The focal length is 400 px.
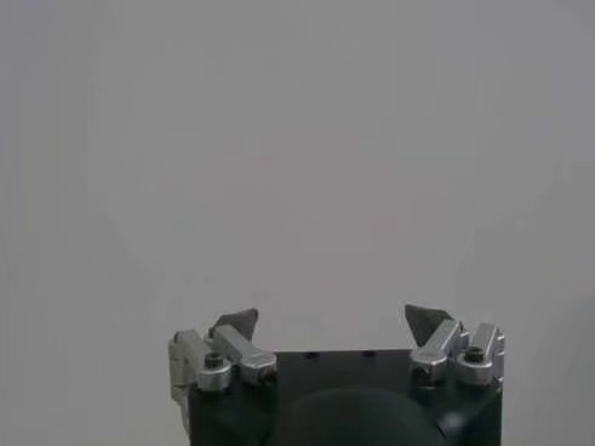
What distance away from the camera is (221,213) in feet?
1.510

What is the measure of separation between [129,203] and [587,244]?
0.538 m

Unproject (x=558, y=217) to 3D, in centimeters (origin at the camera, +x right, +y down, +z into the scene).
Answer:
(31.3, -0.7, 45.8)

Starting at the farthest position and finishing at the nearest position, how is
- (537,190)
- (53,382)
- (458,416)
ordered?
(537,190) → (53,382) → (458,416)

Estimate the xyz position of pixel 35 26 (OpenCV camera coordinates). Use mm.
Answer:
(-320, -241, 511)

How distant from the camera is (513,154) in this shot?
1.559 ft

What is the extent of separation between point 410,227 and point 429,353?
31.0 cm

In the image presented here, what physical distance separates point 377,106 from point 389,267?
198 mm

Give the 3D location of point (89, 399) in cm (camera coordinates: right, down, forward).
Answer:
(-21.4, 18.2, 41.9)

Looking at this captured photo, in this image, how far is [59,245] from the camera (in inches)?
17.93

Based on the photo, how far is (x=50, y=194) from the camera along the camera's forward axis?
0.468 metres

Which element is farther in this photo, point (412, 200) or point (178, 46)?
point (178, 46)

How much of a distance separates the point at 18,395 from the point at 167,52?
41.6 cm

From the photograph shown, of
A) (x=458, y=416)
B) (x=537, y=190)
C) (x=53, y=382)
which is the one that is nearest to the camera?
(x=458, y=416)

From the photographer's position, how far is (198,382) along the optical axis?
15.1 cm

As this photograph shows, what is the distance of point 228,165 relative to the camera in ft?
1.551

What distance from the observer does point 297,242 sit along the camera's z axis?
17.78 inches

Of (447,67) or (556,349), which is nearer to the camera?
(556,349)

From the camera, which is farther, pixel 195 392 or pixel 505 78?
pixel 505 78

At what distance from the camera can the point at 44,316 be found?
0.439 metres

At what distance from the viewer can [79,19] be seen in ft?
1.680

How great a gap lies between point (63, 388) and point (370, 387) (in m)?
0.401

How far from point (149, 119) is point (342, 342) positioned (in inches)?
13.45
